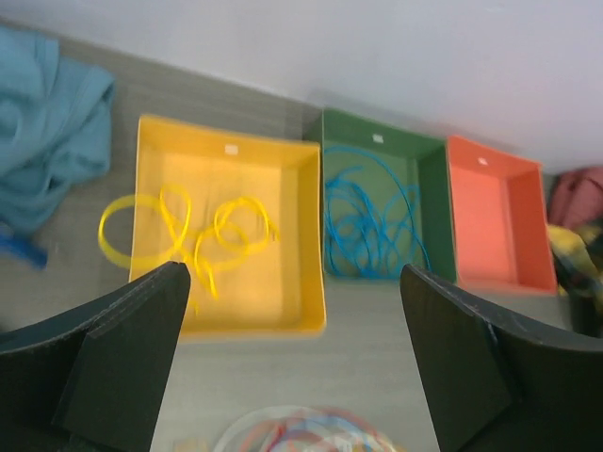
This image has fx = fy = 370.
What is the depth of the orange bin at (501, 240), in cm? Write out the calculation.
Real span: about 20.3 cm
Opposite edges: (497, 150), (507, 291)
Apparent span = sqrt((507 - 497)^2 + (291 - 150)^2) = 141 px
Distance from the camera = focal length * real span / apparent span = 370 * 20.3 / 141 = 53.3 cm
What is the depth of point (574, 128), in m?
0.52
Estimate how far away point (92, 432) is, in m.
0.08
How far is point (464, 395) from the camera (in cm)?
9.3
